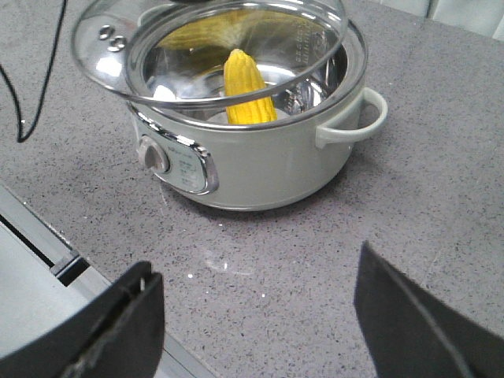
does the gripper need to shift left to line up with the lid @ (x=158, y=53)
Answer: Yes.
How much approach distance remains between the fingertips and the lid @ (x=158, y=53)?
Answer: ~339 mm.
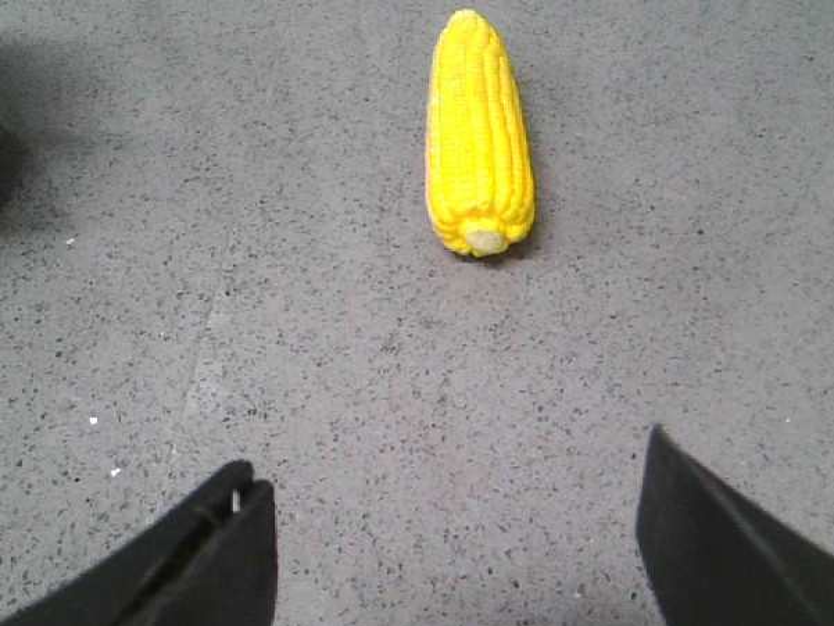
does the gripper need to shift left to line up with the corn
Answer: No.
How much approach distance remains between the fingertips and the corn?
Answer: ~215 mm.
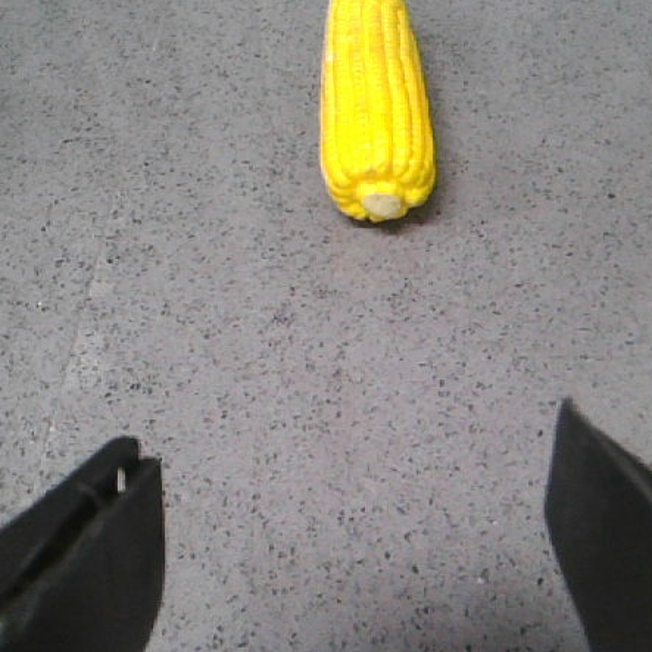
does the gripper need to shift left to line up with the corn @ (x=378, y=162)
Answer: No.
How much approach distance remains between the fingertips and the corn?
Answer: ~204 mm.
